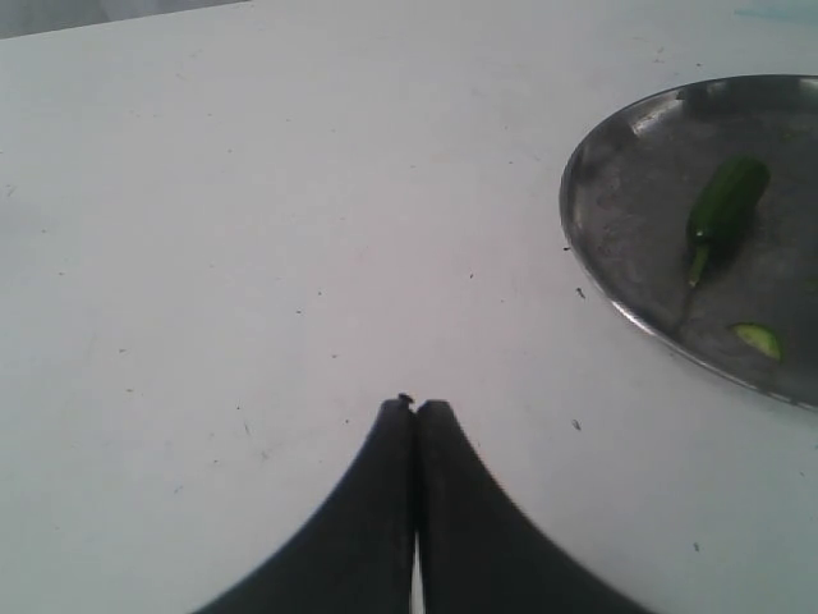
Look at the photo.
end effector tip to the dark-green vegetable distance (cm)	25.6
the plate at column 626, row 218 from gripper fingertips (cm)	25.4
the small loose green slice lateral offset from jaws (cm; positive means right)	14.7
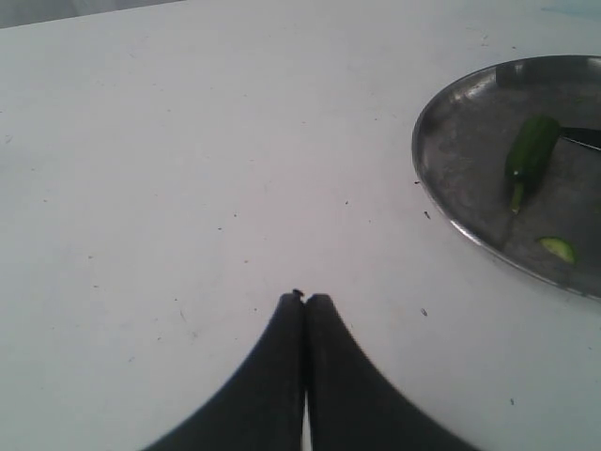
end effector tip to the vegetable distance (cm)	25.3
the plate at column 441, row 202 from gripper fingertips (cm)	20.7
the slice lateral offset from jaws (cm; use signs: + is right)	14.9
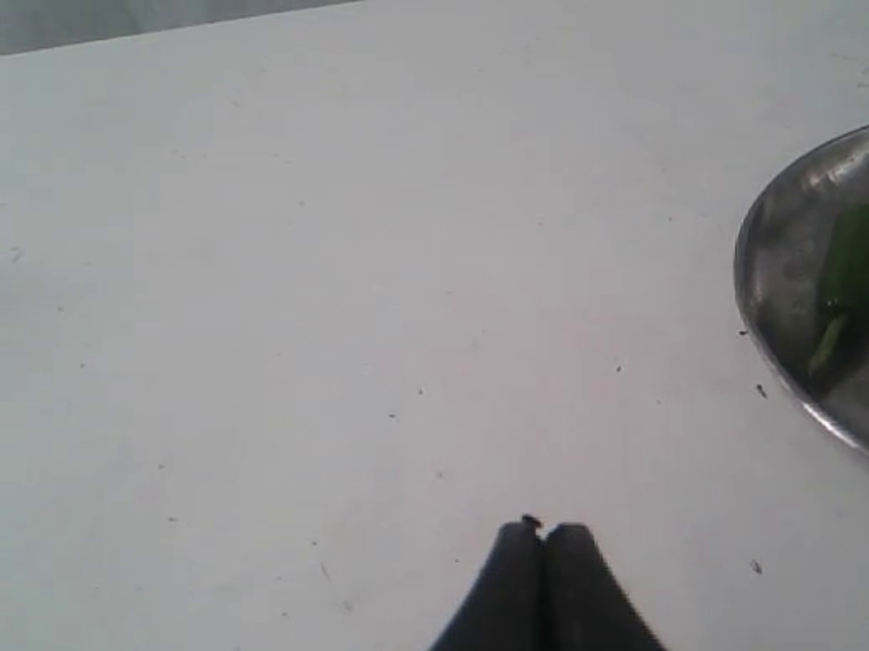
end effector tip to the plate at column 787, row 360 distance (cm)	21.4
